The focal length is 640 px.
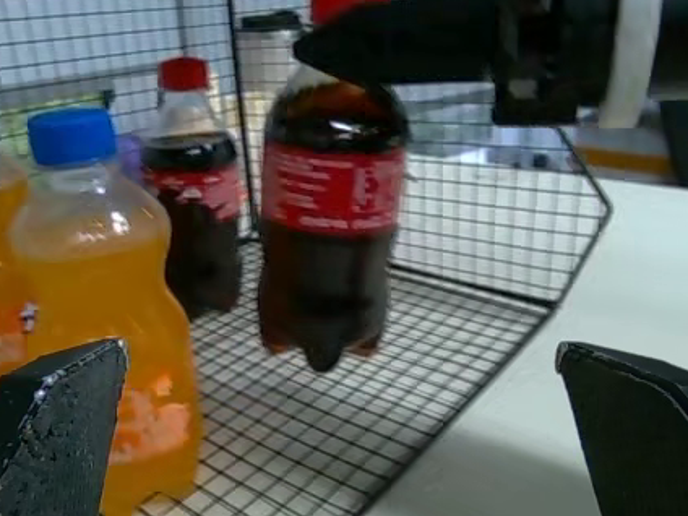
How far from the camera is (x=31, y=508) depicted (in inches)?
2.47

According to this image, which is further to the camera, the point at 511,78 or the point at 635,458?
the point at 511,78

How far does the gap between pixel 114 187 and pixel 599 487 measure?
0.617 feet

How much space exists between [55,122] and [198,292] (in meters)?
0.20

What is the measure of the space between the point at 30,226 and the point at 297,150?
10.1cm

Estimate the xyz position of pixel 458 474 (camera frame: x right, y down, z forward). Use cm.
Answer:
(4.9, 9.4, 27.6)

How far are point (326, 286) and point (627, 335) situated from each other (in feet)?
0.68

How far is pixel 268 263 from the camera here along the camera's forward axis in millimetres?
274

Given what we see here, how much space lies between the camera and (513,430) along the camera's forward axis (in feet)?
0.99

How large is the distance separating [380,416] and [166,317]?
12.7 cm

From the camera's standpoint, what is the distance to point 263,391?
0.33 metres

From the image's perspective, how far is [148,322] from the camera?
0.23 metres

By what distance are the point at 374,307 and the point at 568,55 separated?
0.409 ft

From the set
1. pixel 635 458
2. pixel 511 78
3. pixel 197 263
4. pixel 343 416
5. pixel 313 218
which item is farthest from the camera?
pixel 197 263

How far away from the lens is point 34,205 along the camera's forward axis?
0.22 metres

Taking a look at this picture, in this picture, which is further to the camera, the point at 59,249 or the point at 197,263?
the point at 197,263

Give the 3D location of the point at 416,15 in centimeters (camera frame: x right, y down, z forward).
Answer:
(2.3, -7.9, 21.7)

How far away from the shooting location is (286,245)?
26.3 centimetres

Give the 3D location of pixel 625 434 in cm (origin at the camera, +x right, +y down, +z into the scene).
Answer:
(3.7, 2.3, 8.6)

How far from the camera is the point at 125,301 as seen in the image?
225 mm

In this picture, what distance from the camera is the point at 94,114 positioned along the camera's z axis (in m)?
0.22

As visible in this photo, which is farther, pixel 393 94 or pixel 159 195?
pixel 159 195

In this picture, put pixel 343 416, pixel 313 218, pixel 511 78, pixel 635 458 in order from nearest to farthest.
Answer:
pixel 635 458
pixel 511 78
pixel 313 218
pixel 343 416
